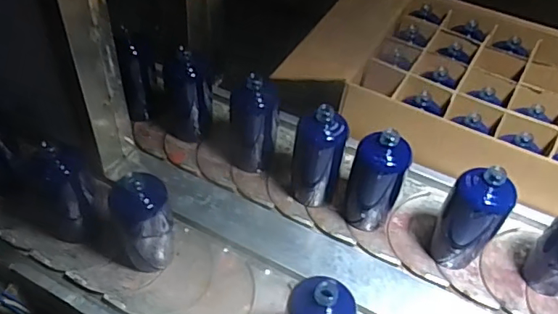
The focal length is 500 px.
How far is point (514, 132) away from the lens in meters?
0.892

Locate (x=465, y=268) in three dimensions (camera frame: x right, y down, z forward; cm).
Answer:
(29.1, 17.8, 81.4)

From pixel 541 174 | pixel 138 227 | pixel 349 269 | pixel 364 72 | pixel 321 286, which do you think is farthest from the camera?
pixel 364 72

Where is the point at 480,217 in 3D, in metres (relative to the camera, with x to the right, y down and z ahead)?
(0.285, 0.088, 0.745)

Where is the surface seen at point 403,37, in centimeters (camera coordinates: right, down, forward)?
(24.4, -23.5, 105.7)

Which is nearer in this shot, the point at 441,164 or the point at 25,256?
the point at 25,256

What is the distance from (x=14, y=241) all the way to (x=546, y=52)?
104.2cm

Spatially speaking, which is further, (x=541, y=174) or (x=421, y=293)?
(x=541, y=174)

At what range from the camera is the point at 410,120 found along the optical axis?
94.2 cm

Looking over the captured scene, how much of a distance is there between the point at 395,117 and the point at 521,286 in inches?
13.71

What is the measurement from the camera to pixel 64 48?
27.74 inches

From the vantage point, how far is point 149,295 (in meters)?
0.738

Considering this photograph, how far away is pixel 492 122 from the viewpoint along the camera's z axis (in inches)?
35.88

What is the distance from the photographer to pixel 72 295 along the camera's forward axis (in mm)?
717

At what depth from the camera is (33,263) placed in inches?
29.61

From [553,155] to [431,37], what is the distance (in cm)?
33.8

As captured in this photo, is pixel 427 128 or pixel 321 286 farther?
pixel 427 128

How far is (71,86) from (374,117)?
52.8 cm

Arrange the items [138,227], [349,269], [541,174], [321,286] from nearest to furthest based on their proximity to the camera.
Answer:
[321,286]
[138,227]
[349,269]
[541,174]

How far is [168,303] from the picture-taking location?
73.3 cm

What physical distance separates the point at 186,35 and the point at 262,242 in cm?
42.4

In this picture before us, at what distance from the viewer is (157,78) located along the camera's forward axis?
0.958 metres

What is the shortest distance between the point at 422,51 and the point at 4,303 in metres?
0.881
